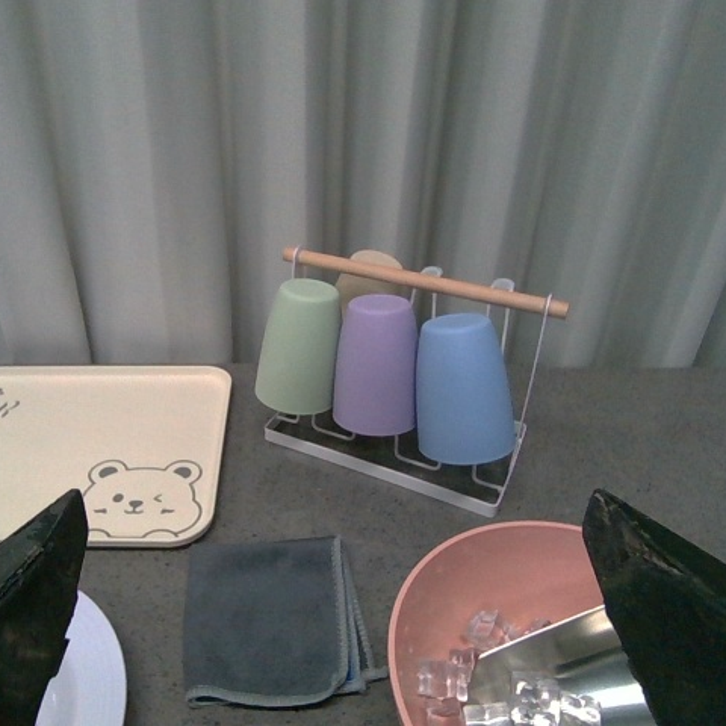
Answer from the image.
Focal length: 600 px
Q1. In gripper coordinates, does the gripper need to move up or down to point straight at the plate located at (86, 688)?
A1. Down.

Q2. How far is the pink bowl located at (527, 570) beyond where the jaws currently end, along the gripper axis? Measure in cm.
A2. Approx. 18.8cm.

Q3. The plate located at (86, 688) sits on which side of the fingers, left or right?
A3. Left.

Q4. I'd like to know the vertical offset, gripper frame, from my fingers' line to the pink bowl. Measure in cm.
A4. 22.9cm down.

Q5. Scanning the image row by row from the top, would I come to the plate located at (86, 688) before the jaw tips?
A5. No.

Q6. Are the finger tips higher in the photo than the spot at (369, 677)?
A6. Yes.

